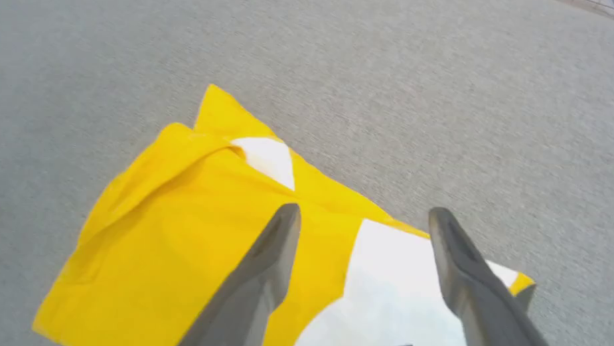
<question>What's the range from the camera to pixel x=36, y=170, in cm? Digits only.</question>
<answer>27.3</answer>
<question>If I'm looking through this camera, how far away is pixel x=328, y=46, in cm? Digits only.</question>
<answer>27.2</answer>
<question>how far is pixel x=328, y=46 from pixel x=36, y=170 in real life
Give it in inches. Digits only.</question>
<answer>9.7</answer>
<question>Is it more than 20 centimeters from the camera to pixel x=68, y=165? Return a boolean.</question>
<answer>True</answer>
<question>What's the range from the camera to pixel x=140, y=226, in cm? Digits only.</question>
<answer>20.4</answer>
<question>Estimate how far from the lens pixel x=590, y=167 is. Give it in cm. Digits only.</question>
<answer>19.0</answer>
